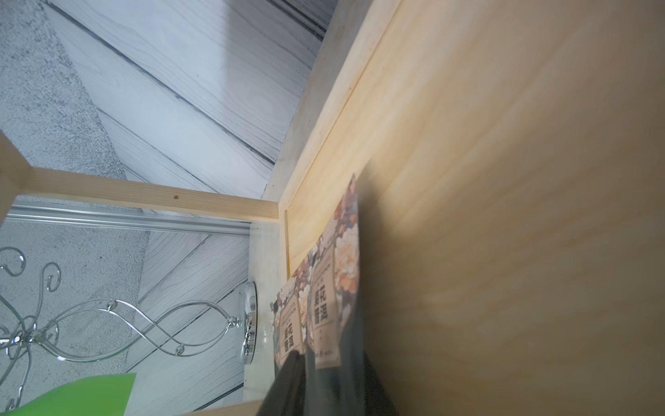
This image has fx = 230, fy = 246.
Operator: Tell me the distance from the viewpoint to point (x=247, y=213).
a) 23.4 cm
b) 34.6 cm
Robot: a
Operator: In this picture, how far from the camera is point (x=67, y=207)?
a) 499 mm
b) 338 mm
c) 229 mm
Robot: a
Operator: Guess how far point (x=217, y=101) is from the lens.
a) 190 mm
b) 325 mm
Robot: b
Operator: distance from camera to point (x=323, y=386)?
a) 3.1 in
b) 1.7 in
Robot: a
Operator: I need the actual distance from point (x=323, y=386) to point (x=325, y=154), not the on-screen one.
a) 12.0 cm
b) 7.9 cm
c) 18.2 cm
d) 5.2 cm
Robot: a
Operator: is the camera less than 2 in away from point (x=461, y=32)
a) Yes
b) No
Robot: b
